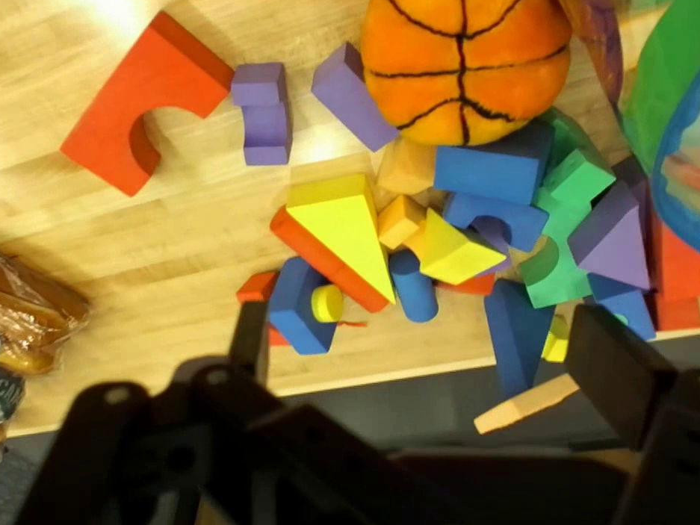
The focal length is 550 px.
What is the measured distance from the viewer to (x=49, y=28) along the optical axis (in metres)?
0.427

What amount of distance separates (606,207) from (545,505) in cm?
43.8

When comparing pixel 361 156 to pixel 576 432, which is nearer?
pixel 361 156

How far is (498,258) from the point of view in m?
0.451

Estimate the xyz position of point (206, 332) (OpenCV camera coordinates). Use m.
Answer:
(-0.183, 0.090, 0.691)

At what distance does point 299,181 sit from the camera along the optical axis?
1.714 feet

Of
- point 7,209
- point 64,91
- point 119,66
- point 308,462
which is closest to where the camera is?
point 308,462

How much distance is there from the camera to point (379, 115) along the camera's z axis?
1.416 ft

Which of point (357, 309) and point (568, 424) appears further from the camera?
point (568, 424)

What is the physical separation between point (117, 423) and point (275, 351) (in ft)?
2.059

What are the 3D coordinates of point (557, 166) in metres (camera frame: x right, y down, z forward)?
(0.159, -0.073, 0.431)

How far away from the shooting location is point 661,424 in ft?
0.317

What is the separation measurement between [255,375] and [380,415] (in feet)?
7.808

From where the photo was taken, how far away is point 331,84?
0.417 m

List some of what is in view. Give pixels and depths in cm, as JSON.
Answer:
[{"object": "blue block", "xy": [516, 330], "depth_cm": 55.1}]

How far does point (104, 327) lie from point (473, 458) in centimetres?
68.5

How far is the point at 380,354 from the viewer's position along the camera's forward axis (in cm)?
70.9

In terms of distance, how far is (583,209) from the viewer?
1.606ft
